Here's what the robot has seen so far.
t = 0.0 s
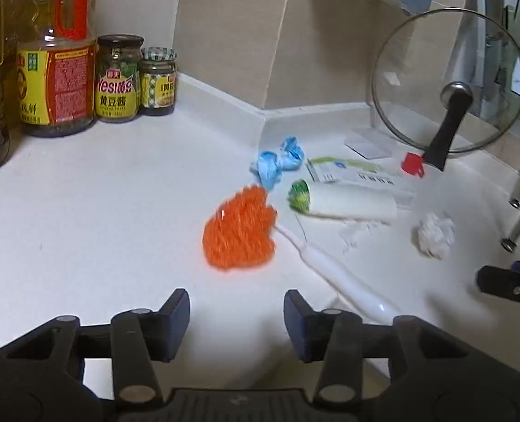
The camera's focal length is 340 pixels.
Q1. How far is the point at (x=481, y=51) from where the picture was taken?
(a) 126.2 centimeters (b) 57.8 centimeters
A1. (b)

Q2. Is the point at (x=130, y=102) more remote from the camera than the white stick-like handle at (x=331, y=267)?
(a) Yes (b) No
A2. (a)

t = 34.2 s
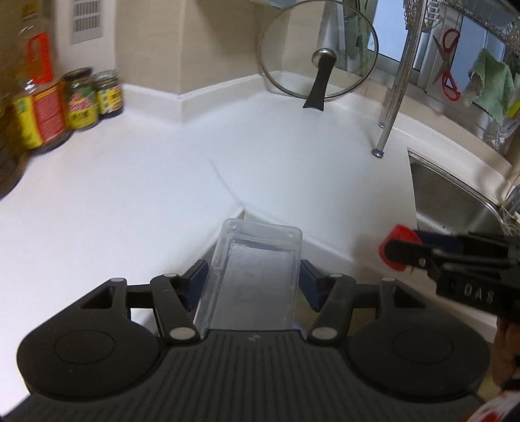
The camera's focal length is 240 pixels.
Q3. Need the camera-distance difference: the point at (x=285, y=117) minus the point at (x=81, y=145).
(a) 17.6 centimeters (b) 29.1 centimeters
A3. (a)

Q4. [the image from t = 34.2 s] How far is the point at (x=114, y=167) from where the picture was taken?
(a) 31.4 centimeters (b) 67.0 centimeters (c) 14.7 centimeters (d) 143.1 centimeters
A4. (a)

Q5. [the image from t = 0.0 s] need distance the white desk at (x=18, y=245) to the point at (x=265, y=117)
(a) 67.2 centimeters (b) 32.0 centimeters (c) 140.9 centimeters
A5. (b)

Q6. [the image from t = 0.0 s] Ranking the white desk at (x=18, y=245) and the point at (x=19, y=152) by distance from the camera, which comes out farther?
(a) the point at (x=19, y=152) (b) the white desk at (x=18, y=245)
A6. (a)

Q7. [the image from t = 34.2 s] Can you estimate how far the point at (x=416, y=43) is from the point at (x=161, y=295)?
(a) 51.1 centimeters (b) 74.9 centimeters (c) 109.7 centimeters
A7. (a)

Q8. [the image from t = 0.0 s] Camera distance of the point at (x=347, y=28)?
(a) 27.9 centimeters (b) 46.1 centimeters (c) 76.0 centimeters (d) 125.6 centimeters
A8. (b)

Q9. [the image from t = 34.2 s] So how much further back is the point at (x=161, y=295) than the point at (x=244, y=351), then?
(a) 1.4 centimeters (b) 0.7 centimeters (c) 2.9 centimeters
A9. (c)

